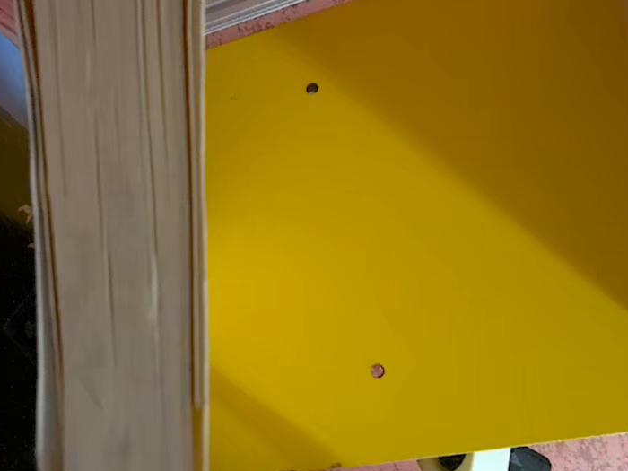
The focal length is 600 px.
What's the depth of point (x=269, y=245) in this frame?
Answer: 29.7 centimetres
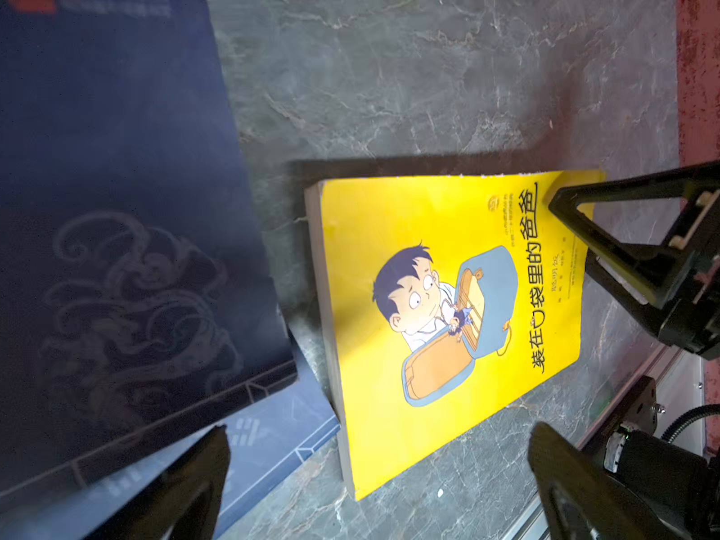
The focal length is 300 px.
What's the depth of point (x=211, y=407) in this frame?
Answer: 11.4 centimetres
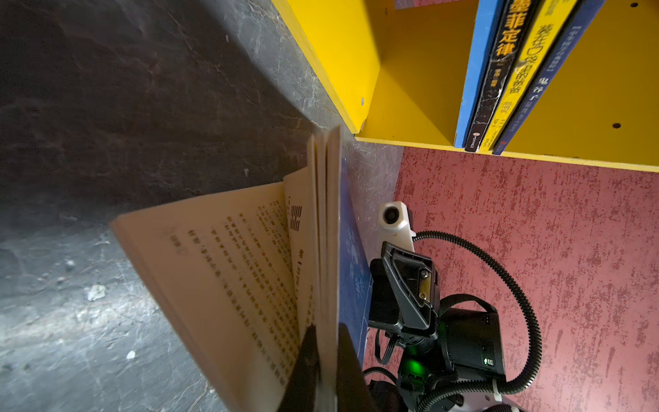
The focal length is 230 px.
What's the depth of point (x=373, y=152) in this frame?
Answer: 44.4 centimetres
